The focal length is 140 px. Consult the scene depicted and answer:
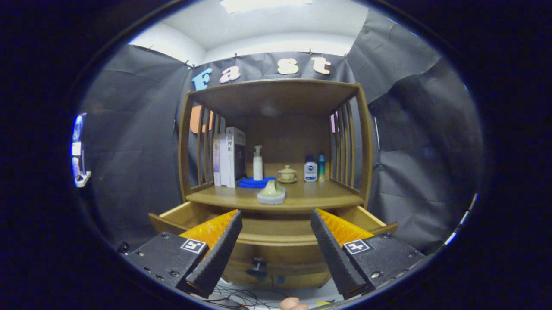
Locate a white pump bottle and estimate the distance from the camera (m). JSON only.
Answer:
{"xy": [258, 163], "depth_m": 0.620}

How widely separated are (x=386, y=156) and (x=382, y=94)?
477mm

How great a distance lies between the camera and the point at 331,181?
60.9 cm

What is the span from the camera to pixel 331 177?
62.3 cm

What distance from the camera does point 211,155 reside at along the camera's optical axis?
530 mm

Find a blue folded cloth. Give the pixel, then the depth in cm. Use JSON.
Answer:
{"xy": [255, 182], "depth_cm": 53.4}

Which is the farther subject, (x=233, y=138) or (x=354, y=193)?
(x=233, y=138)

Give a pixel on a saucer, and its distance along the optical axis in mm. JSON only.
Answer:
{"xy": [287, 181], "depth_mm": 589}

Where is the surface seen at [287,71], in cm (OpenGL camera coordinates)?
(6.2, 80.5, -93.4)

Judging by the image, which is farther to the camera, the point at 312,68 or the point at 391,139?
the point at 312,68

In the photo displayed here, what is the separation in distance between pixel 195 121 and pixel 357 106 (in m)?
1.35

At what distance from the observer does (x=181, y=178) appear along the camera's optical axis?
0.34 meters

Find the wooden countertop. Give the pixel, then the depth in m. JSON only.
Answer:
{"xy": [319, 196], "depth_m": 0.406}

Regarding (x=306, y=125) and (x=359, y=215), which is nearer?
(x=359, y=215)

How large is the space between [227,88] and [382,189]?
108.5 cm

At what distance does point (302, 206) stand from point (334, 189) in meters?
0.20

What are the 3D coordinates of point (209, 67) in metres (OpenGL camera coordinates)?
(-0.743, 1.077, -1.006)

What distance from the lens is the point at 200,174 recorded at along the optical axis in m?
0.45

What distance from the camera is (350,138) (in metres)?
0.42

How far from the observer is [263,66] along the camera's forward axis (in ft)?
3.12

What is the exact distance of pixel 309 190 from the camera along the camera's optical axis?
18.56 inches

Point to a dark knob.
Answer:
(258, 263)
